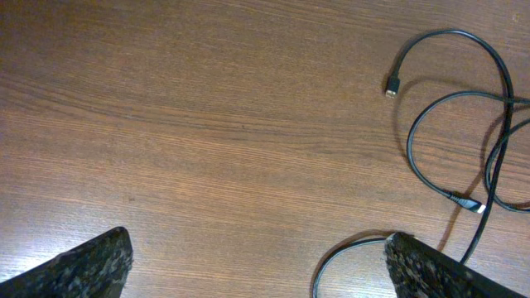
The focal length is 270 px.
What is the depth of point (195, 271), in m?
0.324
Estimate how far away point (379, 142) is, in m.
0.348
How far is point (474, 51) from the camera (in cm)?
36.5
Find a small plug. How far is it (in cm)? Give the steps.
Location: (392, 83)
Endpoints: (389, 97), (395, 76)
Apparent span = √((395 - 389)² + (97 - 76)²) = 22 px
True span ≈ 2.8 cm
Distance from the camera = focal length · true span / apparent span = 270 · 2.8 / 22 = 34.4 cm
